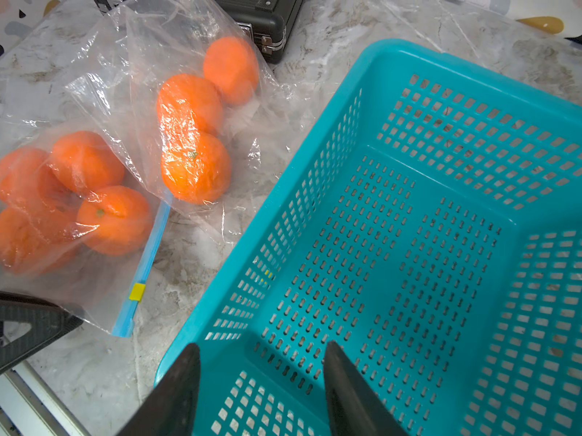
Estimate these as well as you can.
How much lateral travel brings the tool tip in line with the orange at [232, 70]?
Left by 38 millimeters.
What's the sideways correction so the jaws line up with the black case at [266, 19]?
Right by 2 millimeters.
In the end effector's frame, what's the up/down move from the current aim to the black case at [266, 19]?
Up by 159 millimeters.
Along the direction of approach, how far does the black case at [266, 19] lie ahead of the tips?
321 millimeters.
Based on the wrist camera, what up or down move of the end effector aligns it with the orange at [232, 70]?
Up by 103 millimeters.
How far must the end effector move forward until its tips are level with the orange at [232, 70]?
265 millimeters.
